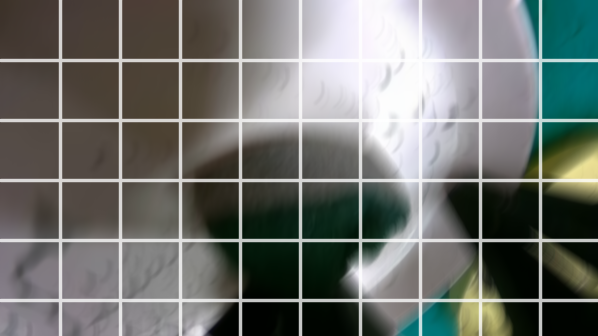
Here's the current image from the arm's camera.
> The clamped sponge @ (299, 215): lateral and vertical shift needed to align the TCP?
right 0.1 cm and up 3.1 cm
